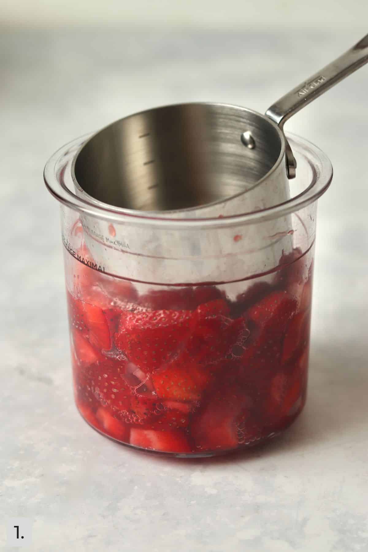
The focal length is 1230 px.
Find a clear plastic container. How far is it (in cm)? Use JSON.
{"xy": [190, 314], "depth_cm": 43.5}
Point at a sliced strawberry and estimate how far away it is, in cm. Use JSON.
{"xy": [153, 336], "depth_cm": 43.9}
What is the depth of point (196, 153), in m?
0.515
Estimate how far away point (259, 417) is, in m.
0.461
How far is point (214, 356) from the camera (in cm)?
44.1
